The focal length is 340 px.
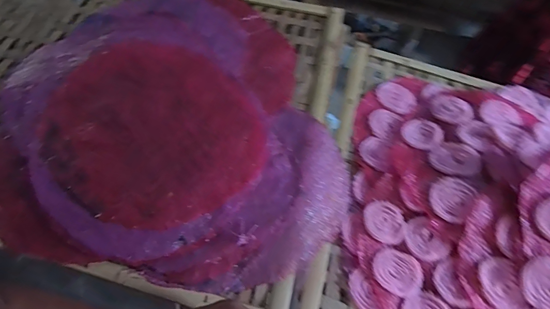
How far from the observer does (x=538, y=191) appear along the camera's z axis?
55.2 centimetres

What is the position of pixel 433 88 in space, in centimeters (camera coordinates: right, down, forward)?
(32.3, -13.7, 73.5)

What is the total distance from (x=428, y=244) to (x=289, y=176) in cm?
24.1

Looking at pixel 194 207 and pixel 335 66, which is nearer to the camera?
pixel 194 207

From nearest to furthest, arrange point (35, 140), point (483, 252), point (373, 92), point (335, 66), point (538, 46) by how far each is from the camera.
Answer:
point (35, 140) < point (483, 252) < point (335, 66) < point (373, 92) < point (538, 46)

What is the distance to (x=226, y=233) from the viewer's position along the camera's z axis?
0.487 m

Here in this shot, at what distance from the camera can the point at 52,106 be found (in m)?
0.533

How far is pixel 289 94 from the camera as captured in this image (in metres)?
0.612

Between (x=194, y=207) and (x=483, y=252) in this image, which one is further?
(x=483, y=252)

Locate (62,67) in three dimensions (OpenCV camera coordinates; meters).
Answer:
(-0.380, -0.156, 0.569)

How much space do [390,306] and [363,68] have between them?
1.530 feet

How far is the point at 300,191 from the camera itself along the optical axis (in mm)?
536

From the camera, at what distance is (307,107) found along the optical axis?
1.988ft

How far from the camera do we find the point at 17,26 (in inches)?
25.09

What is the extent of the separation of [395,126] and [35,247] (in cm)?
62.9

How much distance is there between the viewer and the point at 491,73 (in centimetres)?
132.3

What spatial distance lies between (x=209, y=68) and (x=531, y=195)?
1.804ft

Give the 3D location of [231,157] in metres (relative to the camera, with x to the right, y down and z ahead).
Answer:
(-0.069, 0.005, 0.529)

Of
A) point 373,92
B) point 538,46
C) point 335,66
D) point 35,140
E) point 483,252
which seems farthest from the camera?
point 538,46

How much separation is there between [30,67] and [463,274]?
31.46 inches

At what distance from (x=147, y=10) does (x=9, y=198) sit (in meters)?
0.436

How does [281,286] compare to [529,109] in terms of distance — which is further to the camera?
[529,109]

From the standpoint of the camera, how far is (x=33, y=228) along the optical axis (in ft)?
1.471
